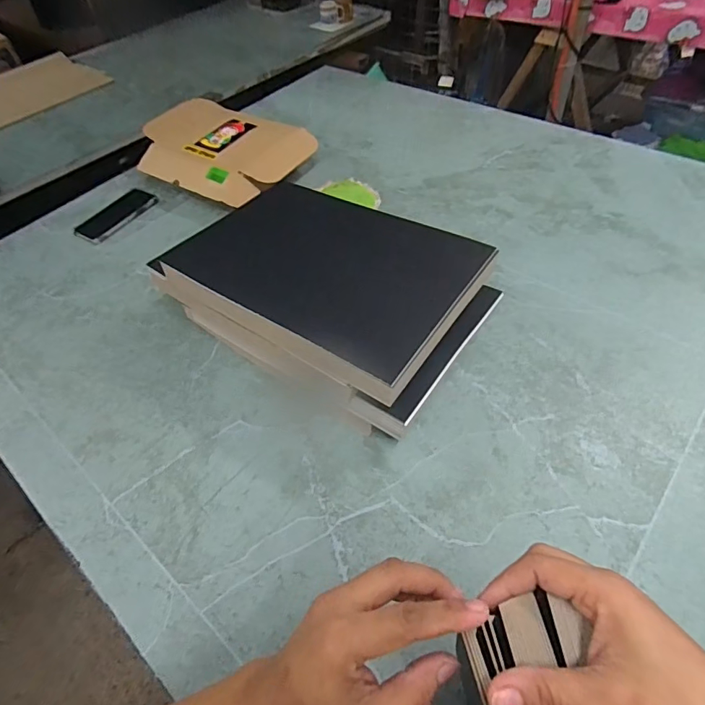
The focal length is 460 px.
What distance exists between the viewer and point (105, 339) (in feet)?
2.583

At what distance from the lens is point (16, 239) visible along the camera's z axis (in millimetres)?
1009

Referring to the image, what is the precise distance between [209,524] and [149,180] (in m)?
0.894

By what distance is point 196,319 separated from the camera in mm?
744

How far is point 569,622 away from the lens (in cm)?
24.1

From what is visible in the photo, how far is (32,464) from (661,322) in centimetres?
93.8

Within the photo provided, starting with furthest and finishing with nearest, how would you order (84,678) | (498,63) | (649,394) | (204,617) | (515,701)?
(498,63) → (84,678) → (649,394) → (204,617) → (515,701)

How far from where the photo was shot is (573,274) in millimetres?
764

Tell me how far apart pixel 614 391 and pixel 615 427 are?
5.8 centimetres

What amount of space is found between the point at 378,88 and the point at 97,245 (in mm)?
911

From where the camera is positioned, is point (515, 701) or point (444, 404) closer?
point (515, 701)

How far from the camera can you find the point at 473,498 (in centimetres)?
54.6

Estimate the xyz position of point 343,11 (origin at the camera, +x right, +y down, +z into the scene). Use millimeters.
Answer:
(-44, -1670, 2253)

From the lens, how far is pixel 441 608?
0.794ft

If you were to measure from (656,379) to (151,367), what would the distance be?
739 millimetres

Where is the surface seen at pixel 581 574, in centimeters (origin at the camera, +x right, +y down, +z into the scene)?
(11.8, 11.5, 23.7)

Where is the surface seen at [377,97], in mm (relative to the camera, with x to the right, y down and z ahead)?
(71, -729, 1313)

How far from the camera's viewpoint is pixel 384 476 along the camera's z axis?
0.574m

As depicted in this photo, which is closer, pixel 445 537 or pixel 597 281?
pixel 445 537

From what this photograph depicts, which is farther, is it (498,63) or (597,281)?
(498,63)

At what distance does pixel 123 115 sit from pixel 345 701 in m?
2.047

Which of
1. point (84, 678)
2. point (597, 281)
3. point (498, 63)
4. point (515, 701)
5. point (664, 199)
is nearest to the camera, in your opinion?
point (515, 701)

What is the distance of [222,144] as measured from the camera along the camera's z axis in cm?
103.5
